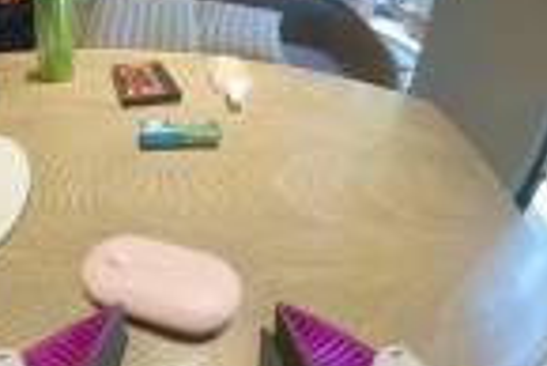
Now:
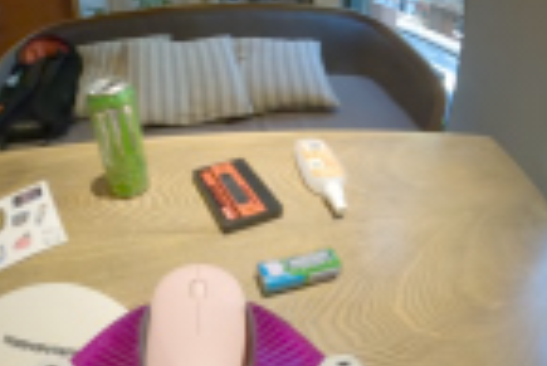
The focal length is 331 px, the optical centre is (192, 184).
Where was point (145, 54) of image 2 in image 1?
[111, 3]
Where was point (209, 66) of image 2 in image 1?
[168, 19]
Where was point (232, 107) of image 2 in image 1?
hidden
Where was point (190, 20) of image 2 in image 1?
out of view
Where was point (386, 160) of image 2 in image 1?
[303, 86]
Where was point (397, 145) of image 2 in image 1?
[320, 80]
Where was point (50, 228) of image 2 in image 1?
out of view
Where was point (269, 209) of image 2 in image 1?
[168, 92]
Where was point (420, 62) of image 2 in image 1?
[378, 43]
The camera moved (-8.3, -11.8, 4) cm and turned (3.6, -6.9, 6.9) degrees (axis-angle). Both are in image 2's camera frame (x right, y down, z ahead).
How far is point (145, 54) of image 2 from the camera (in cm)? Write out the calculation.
Match in image 1: (111, 3)
Lens distortion: too large to triangulate
Depth ≈ 117.6 cm
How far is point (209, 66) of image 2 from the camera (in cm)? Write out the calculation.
Match in image 1: (168, 19)
Lens distortion: too large to triangulate
Depth ≈ 114.0 cm
